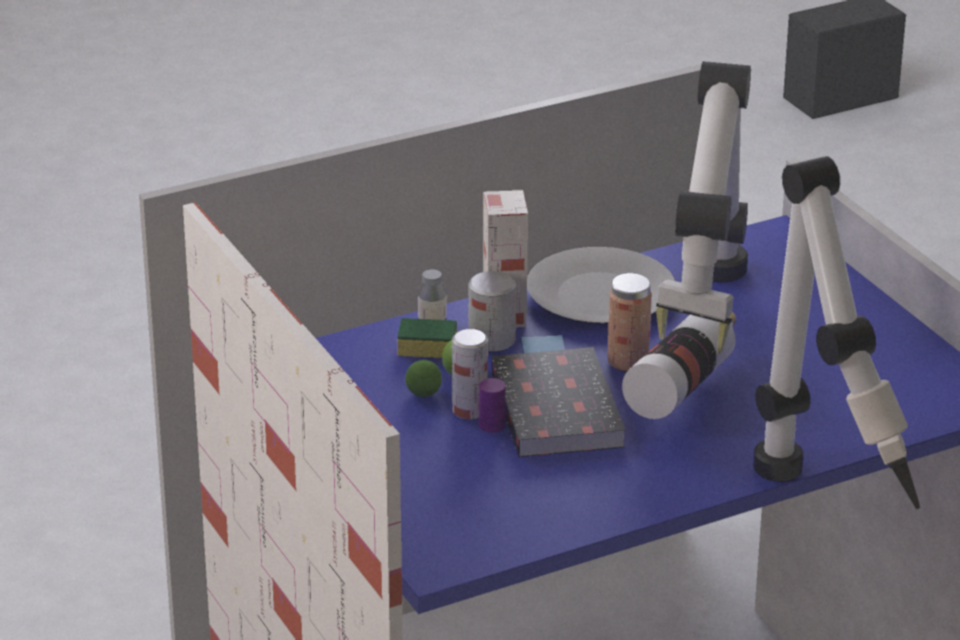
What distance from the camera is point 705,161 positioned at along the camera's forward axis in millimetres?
3987

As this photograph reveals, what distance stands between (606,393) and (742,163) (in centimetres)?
263.9

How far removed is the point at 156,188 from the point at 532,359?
2533 millimetres

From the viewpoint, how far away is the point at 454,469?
390.2cm

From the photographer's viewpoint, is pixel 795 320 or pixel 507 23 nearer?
pixel 795 320

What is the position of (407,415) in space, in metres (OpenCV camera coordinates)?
(-0.110, 0.145, 4.026)

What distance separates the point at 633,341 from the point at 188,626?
1.145 m

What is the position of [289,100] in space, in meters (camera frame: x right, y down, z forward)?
(-0.493, -0.569, 6.864)

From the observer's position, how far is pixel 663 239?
487.1 cm

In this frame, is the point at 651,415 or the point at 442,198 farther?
the point at 442,198

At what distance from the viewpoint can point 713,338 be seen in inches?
158.50

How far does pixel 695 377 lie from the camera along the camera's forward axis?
395.3 cm

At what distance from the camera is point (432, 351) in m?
4.159

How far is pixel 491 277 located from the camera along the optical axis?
13.659ft

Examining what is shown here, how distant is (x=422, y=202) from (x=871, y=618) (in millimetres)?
1070

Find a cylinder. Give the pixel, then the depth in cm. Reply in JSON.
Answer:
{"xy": [492, 405], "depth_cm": 396.0}

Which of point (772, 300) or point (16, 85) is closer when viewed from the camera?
point (772, 300)

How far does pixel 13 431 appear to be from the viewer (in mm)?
5539

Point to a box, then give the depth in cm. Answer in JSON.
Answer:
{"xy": [507, 242], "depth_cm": 416.2}
